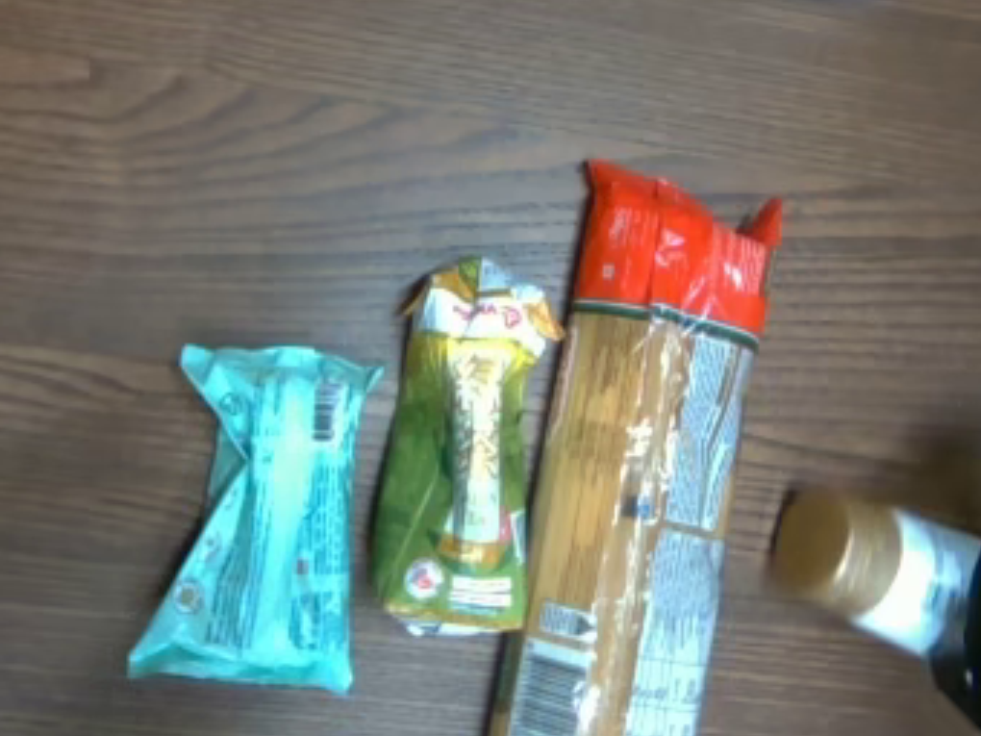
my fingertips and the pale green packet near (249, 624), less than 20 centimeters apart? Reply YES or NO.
NO
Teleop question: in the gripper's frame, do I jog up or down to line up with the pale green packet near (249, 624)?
down
